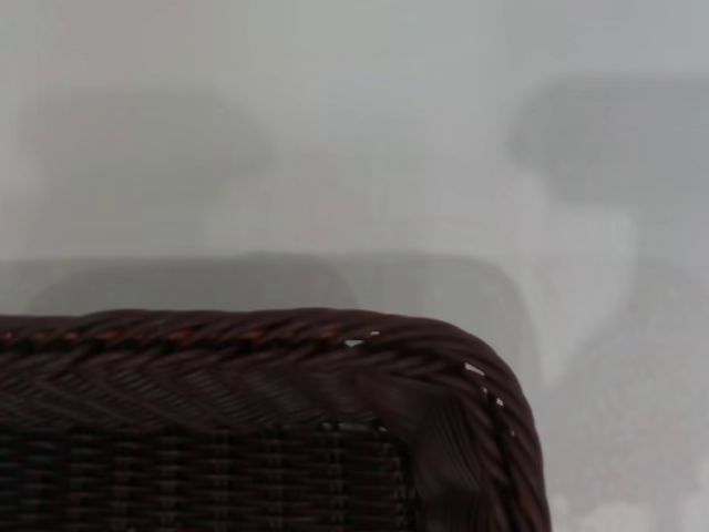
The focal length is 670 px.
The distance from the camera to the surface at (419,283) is 0.312 metres.
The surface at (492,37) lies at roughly 0.326 metres from the camera.
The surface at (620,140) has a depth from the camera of 0.319 metres.
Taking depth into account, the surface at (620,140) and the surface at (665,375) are 0.111 metres apart.
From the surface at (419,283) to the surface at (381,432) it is 0.070 metres.
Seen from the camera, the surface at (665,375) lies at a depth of 0.310 metres.
